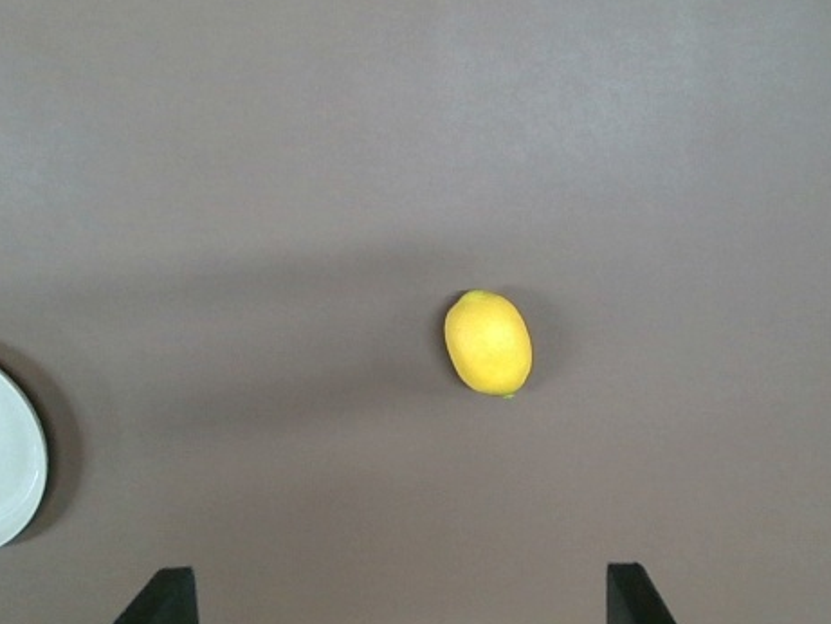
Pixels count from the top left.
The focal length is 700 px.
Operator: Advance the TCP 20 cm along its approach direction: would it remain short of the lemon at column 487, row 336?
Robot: yes
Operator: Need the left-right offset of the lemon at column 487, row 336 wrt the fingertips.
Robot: 4.3 cm right
